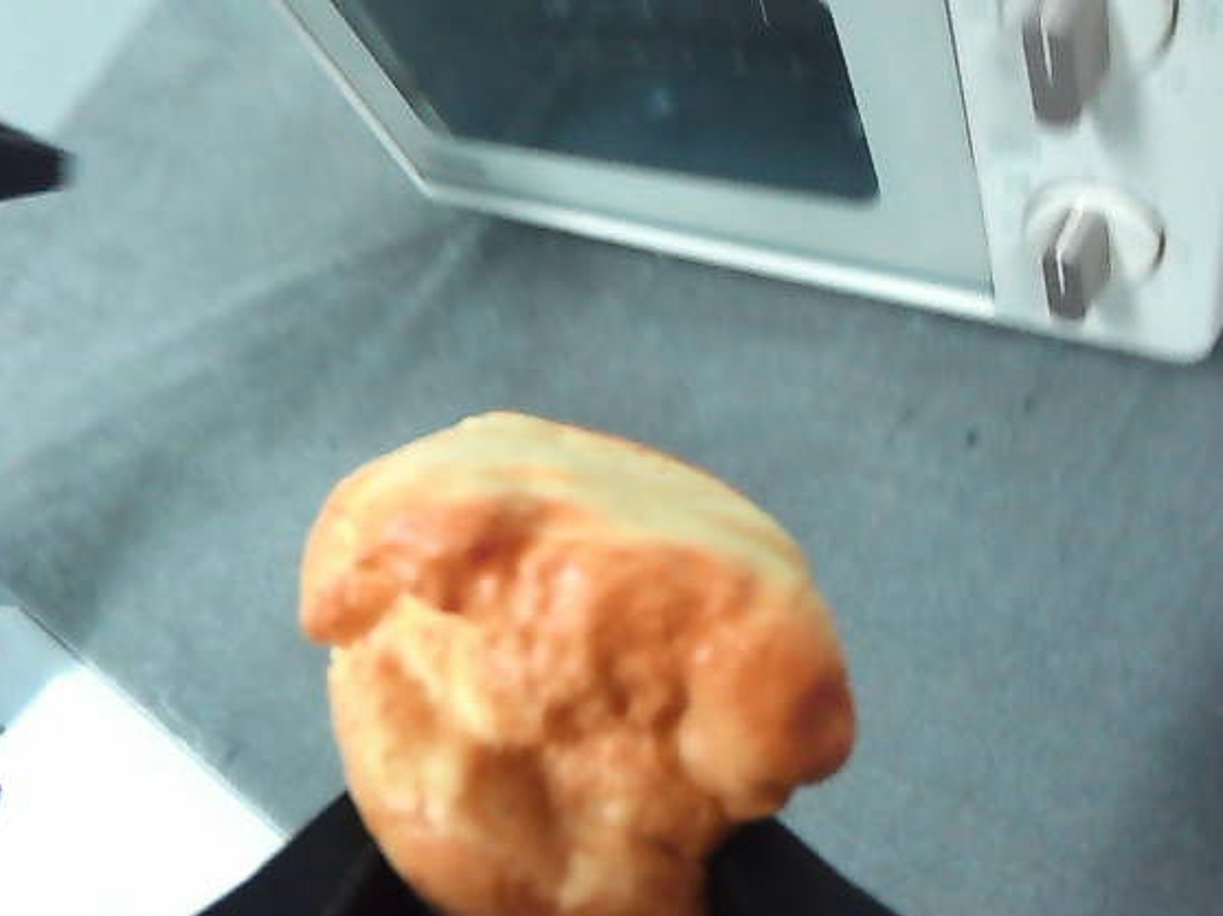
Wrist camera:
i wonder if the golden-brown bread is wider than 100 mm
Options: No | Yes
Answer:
No
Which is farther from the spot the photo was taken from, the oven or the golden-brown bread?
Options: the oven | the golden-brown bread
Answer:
the oven
